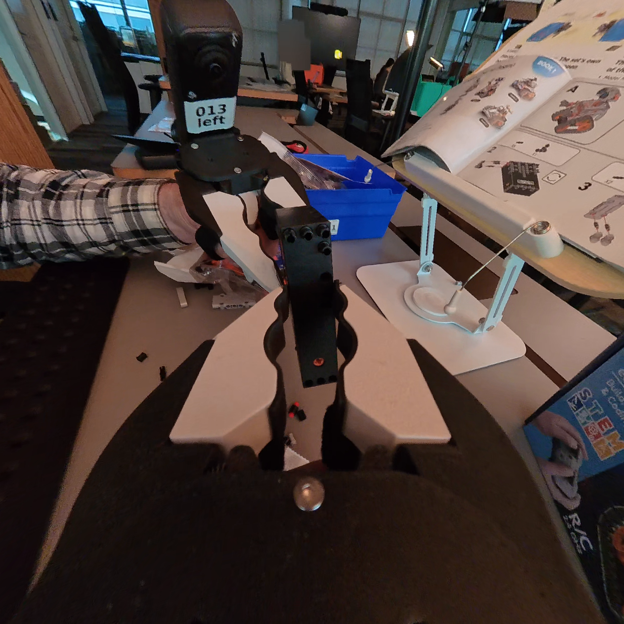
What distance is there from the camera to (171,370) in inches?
11.01

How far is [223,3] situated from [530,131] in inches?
10.79

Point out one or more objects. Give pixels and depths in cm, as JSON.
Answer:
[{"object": "white book stand", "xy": [439, 314], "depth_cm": 37.1}, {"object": "long black block", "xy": [309, 297], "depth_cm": 14.0}, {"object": "blue bin", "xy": [351, 199], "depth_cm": 45.4}, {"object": "open instruction booklet", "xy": [540, 111], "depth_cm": 25.0}, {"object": "dark mat", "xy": [50, 320], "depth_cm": 28.5}]

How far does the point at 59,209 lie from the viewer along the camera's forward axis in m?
0.31

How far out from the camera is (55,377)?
24.1 cm

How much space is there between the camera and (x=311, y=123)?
1257 mm

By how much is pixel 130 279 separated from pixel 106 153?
12.360 feet

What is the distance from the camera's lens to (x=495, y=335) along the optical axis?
0.36m

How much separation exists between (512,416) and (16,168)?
0.64 metres

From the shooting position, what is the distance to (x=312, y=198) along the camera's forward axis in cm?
43.3

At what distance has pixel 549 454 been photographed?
232mm

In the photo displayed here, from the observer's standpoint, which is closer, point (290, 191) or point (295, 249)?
point (295, 249)

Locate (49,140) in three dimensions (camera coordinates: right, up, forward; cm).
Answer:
(-307.3, 200.8, 306.6)

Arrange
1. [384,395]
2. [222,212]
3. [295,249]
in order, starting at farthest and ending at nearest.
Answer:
1. [222,212]
2. [295,249]
3. [384,395]

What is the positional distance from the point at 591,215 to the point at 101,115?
249.03 inches

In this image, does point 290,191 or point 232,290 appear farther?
point 232,290

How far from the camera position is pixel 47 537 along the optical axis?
0.587 ft

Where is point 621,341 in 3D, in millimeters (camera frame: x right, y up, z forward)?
(218, -21, 185)
